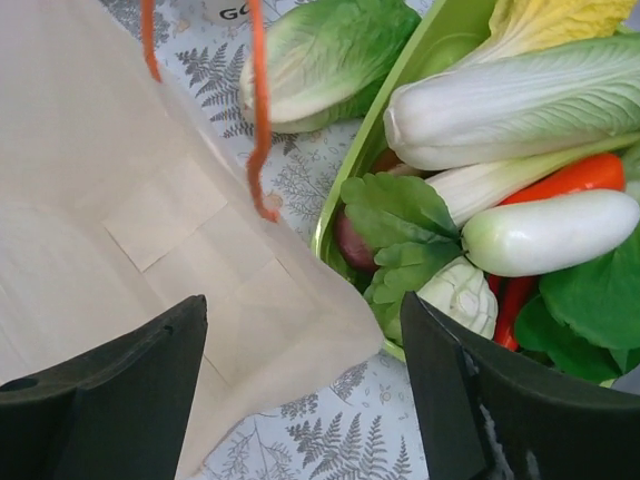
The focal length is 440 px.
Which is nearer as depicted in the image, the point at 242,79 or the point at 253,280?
the point at 242,79

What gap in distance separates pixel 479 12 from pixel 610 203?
9.21 inches

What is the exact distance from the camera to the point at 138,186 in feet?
1.378

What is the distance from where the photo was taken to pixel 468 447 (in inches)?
3.51

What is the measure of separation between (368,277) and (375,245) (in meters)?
0.061

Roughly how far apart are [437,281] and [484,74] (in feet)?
0.499

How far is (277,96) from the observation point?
37.3cm

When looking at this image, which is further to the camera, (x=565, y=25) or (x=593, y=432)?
(x=565, y=25)

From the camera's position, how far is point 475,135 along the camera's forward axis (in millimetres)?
320

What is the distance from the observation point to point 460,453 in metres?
0.094

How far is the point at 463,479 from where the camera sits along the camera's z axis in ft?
0.300

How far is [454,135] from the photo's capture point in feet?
1.042

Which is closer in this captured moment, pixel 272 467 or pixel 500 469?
pixel 500 469

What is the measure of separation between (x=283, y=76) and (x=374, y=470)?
366 millimetres

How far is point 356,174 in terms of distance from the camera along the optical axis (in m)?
0.384

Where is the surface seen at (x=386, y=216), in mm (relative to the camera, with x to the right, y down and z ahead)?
(50, -17, 331)

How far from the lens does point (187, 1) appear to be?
46.0 cm

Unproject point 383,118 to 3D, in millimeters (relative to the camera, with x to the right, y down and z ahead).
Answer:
(55, -106, 386)

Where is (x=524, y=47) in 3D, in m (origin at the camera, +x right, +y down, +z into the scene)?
(0.172, -0.162, 0.372)

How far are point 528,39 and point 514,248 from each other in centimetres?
18.9

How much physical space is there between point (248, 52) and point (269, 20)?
0.143 ft

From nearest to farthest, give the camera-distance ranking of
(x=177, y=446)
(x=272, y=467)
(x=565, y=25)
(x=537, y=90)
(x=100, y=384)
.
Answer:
(x=100, y=384), (x=177, y=446), (x=537, y=90), (x=565, y=25), (x=272, y=467)

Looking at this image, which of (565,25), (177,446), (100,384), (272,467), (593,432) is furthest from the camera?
(272,467)
